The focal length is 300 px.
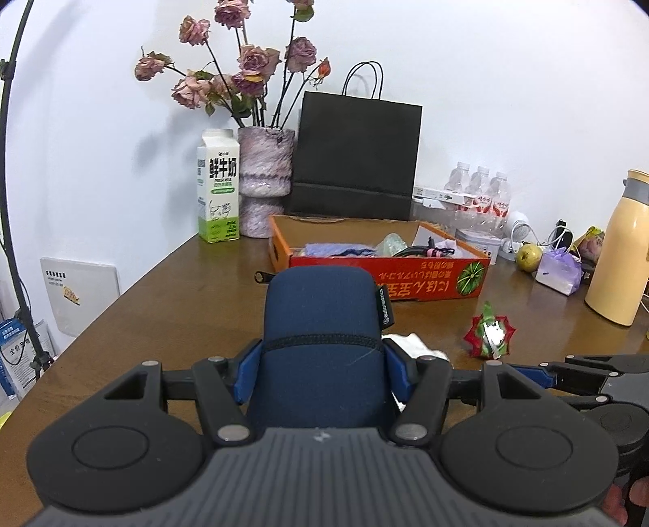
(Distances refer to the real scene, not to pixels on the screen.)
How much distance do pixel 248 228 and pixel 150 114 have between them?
44.5 centimetres

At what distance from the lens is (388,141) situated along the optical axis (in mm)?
578

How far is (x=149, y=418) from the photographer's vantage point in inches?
2.24

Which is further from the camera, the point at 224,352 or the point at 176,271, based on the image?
the point at 176,271

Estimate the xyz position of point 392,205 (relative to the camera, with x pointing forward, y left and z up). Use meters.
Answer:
(0.625, -0.147, 0.137)

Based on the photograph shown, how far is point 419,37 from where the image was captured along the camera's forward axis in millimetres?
571

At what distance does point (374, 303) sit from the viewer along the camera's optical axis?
0.518 ft

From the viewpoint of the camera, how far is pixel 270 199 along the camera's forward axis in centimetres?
62.4

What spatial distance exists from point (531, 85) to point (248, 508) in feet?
3.286

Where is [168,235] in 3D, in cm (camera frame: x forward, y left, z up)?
(76.4, 43.2, 9.6)

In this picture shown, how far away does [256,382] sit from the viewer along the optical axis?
122 mm

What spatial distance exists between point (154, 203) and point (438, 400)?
853 millimetres

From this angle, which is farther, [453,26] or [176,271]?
[453,26]

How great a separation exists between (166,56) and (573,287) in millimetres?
1010

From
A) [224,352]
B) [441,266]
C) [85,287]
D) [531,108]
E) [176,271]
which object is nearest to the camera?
[224,352]

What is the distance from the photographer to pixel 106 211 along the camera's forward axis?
73.2 centimetres

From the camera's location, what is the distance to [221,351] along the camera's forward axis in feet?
0.944

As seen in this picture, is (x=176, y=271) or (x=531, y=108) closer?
(x=176, y=271)

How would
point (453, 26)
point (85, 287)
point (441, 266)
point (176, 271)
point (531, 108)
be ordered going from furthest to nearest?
point (85, 287), point (531, 108), point (453, 26), point (176, 271), point (441, 266)

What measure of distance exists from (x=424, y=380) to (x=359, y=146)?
0.579m

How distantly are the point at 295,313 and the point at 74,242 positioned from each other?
1.036 meters

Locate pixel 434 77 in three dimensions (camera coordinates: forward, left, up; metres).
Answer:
(0.612, -0.279, 0.485)

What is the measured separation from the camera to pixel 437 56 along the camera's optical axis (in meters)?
0.589
